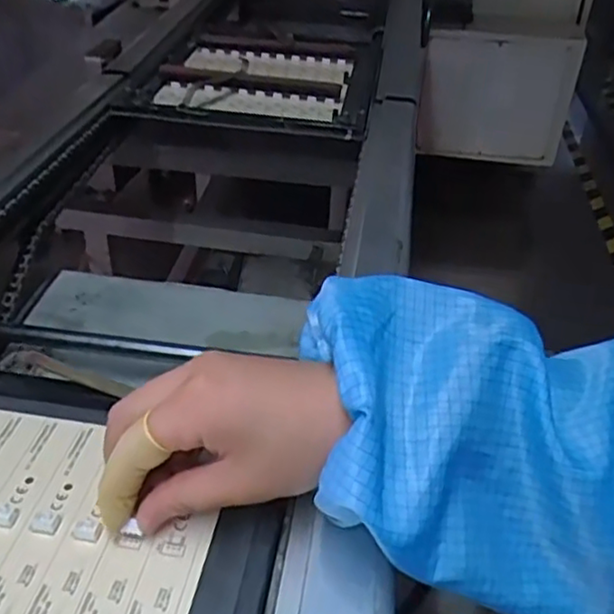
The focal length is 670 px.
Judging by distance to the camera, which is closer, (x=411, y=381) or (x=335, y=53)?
(x=411, y=381)

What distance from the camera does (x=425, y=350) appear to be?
0.309 meters

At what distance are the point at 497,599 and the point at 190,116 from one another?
1.760 ft

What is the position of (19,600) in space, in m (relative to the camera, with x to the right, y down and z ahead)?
(-0.119, 0.122, 0.278)

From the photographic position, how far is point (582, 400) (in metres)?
0.315

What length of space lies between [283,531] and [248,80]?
1.803 ft

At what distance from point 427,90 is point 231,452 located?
4.955 feet

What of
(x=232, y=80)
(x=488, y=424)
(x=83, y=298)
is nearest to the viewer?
(x=488, y=424)

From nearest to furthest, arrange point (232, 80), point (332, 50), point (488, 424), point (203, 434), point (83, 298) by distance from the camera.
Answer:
point (203, 434), point (488, 424), point (83, 298), point (232, 80), point (332, 50)

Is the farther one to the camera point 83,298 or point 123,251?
point 123,251

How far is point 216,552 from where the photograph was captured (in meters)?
0.296

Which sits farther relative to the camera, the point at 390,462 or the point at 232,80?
the point at 232,80

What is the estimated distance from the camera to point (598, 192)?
1.921 m

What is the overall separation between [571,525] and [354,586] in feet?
0.323

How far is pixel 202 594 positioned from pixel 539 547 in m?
0.153

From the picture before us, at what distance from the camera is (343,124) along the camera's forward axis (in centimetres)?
67.5

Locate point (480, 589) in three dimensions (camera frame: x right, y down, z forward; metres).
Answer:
(0.075, 0.121, 0.290)

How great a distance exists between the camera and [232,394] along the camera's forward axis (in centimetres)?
27.5

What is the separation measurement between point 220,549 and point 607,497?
170mm

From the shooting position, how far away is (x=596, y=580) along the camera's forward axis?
30.1cm

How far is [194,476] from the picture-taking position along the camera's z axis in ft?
0.951

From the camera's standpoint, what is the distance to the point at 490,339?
11.85 inches

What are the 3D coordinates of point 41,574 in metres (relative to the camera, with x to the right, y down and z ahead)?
(-0.114, 0.115, 0.288)
